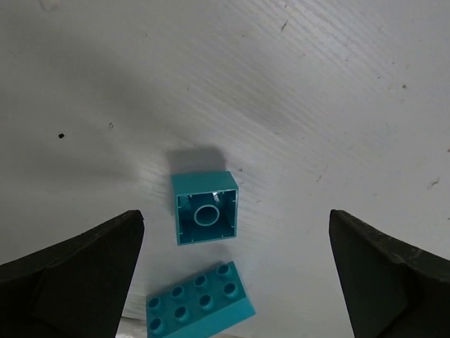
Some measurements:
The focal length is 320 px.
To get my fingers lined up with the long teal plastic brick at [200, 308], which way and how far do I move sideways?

0.021 meters to the left

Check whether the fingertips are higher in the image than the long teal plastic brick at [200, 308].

yes

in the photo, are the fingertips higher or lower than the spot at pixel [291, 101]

lower

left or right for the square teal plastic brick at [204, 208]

left

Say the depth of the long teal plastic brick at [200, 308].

0.189 meters

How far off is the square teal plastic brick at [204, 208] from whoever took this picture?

0.170 meters

